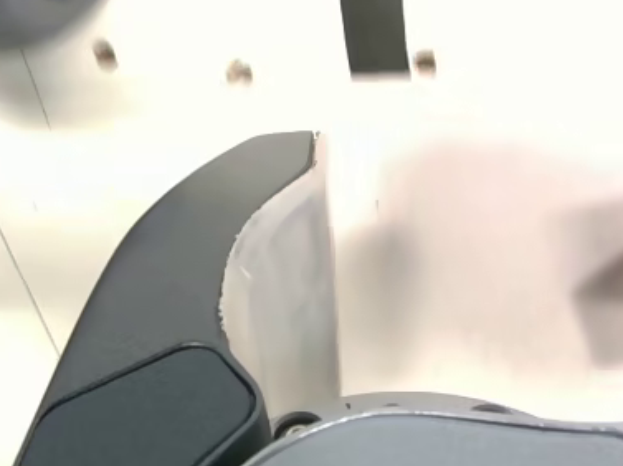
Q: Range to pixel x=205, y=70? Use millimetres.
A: 230 millimetres or so.
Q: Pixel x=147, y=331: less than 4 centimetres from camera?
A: no
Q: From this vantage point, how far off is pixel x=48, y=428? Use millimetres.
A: Maybe 69 millimetres.
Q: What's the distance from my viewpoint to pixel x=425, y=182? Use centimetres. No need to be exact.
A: Approximately 24 centimetres.
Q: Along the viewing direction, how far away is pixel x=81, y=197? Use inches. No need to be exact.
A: It's about 11 inches away.
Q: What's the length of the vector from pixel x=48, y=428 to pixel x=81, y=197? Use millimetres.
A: Around 226 millimetres.
